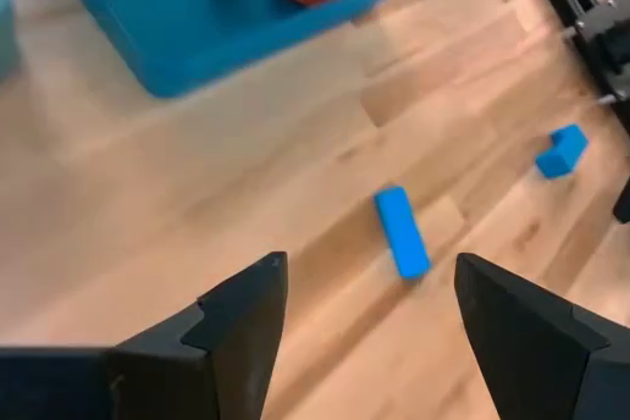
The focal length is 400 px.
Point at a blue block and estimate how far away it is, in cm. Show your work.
Position in the image: (396, 214)
Edge pixels: (387, 188), (418, 277)
Span in pixels = sqrt((418 - 387)^2 + (277 - 188)^2) = 94 px
Actual span: about 7.9 cm
Depth = focal length * actual span / span in pixels = 400 * 7.9 / 94 = 33.6 cm
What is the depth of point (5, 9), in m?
0.19
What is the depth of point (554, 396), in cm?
6.6
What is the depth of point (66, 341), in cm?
22.9
